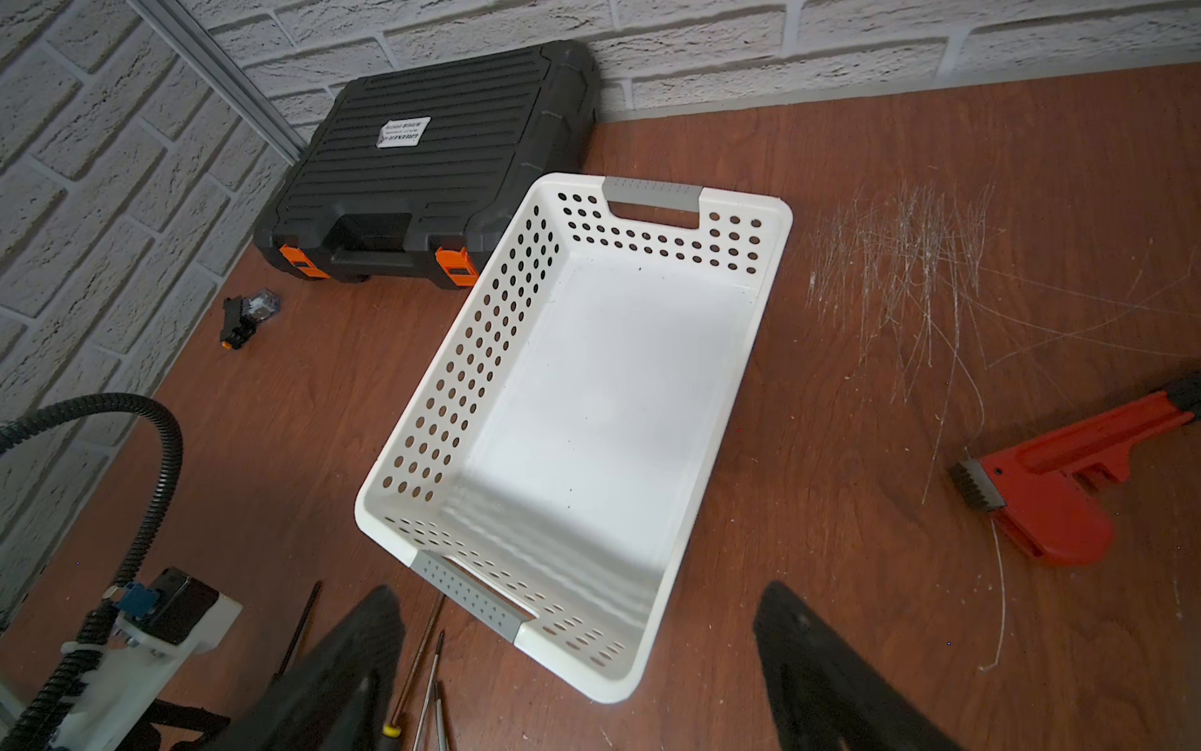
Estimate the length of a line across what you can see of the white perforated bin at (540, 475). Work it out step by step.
Physical size ~ 29.7 cm
Opposite edges: (488, 623), (634, 181)
Size in pixels = sqrt((634 - 488)**2 + (623 - 181)**2) = 465 px
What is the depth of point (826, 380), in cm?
30.3
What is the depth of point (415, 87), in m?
0.518
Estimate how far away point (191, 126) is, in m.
0.651
